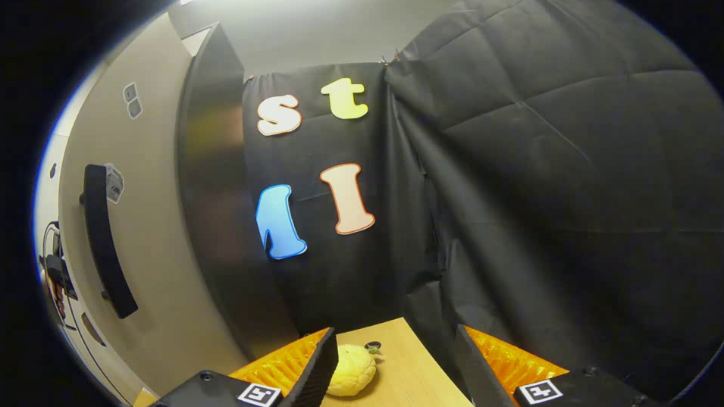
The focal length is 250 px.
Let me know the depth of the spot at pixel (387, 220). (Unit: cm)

The range from the camera to the spot at pixel (387, 220) is 100.8 cm.

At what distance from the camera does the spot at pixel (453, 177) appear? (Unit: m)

Looking through the camera, the spot at pixel (453, 177) is about 0.767 m away.

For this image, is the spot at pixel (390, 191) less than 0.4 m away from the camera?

Nope.

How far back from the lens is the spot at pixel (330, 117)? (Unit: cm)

The depth of the spot at pixel (330, 117) is 101.2 cm.

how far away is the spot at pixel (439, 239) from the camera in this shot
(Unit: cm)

Relative to the camera, the spot at pixel (439, 239) sits at a depth of 91.8 cm.

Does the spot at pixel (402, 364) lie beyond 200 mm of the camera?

Yep.

